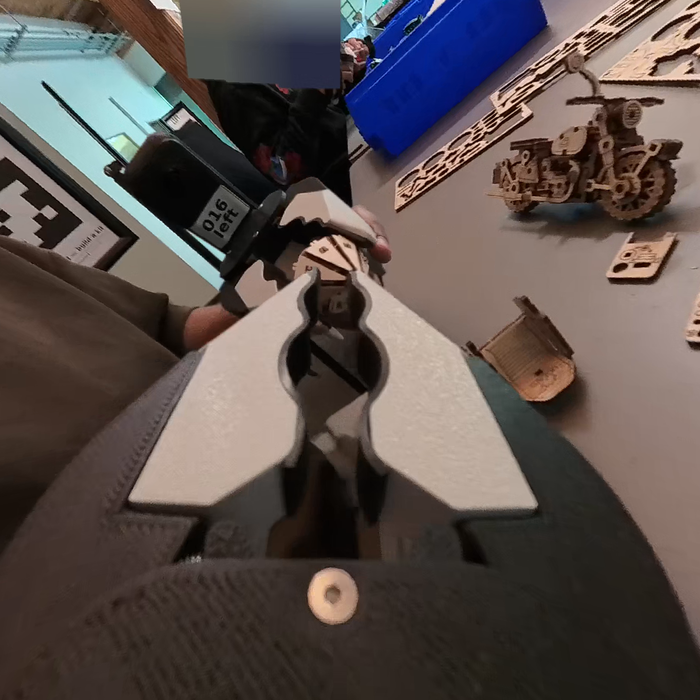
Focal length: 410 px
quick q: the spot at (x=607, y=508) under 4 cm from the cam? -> No.
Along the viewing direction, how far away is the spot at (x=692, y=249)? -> 19 cm.
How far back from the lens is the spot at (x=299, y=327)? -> 10 cm.
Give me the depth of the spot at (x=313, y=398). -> 150 cm.
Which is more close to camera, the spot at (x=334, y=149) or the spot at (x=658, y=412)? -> The spot at (x=658, y=412).
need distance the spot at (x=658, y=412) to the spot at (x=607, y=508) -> 12 cm.
